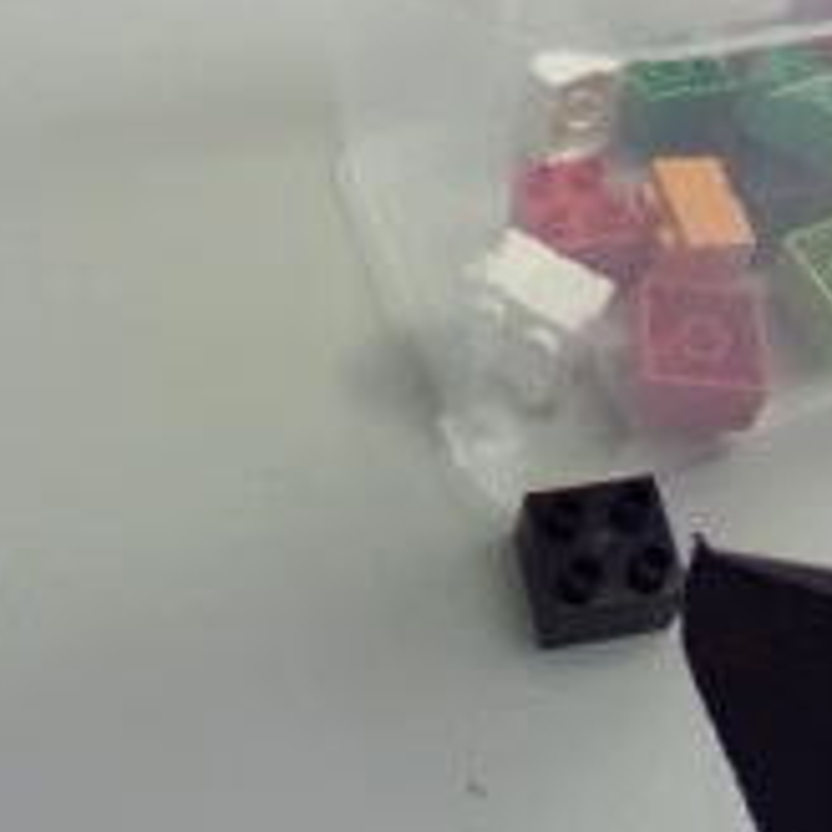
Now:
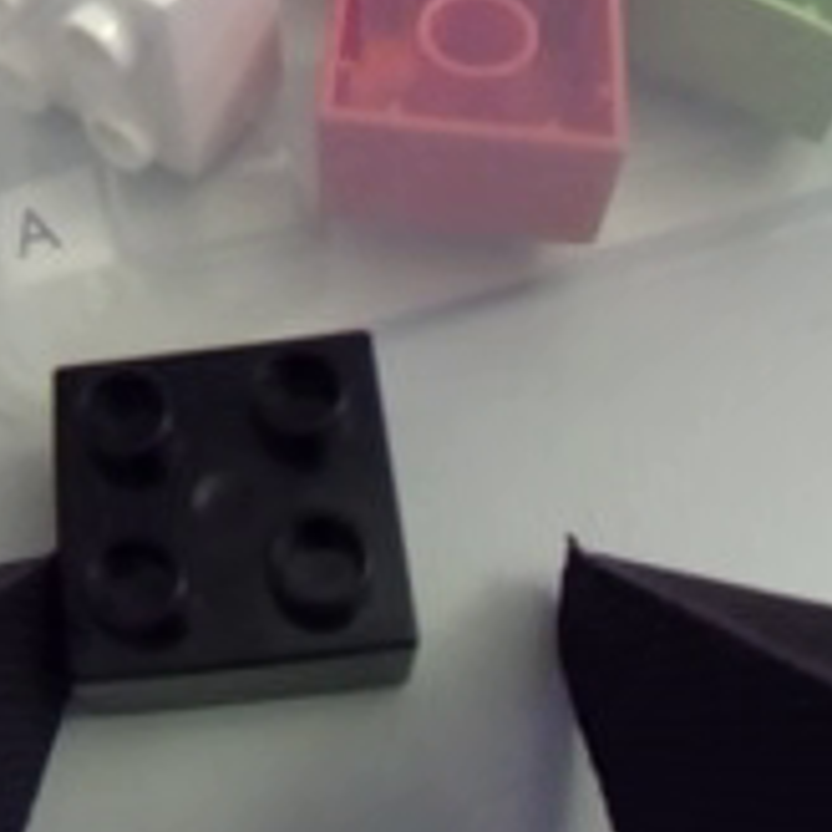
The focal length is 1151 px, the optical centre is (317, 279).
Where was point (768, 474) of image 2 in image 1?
[828, 533]
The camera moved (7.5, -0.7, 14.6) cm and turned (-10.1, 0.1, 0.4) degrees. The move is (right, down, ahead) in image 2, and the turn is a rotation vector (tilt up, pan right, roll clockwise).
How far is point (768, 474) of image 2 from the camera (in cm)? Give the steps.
In image 1: (828, 533)
Lens distortion: too large to triangulate
Depth by eye ≈ 12.1 cm
